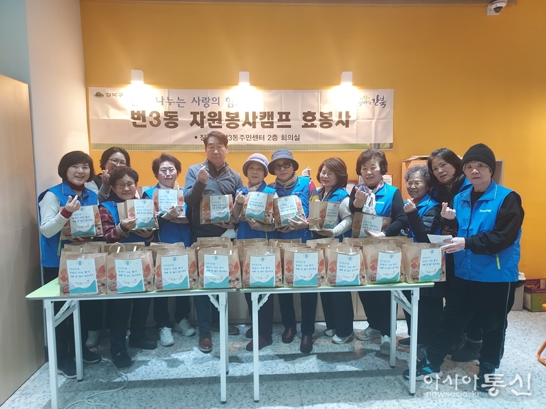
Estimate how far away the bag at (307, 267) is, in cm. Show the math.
Opposite edges: (283, 267), (325, 267)
Physical size ≈ 26.2 cm
Size in the image = 325 - 283 = 42 px
Focal length ≈ 380 px
Distance = focal length × physical size / size in the image = 380 × 26.2 / 42 = 237.0 cm
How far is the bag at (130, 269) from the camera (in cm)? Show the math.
Opposite edges: (106, 272), (153, 272)
Physical size ≈ 28.4 cm
Size in the image = 153 - 106 = 47 px
Distance = focal length × physical size / size in the image = 380 × 28.4 / 47 = 229.6 cm
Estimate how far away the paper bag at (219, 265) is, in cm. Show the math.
Opposite edges: (198, 268), (240, 268)
Physical size ≈ 25.9 cm
Size in the image = 240 - 198 = 42 px
Distance = focal length × physical size / size in the image = 380 × 25.9 / 42 = 234.3 cm
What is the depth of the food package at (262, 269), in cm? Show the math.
Opposite edges: (262, 246), (262, 287)
Physical size ≈ 25.8 cm
Size in the image = 287 - 246 = 41 px
Distance = focal length × physical size / size in the image = 380 × 25.8 / 41 = 239.1 cm
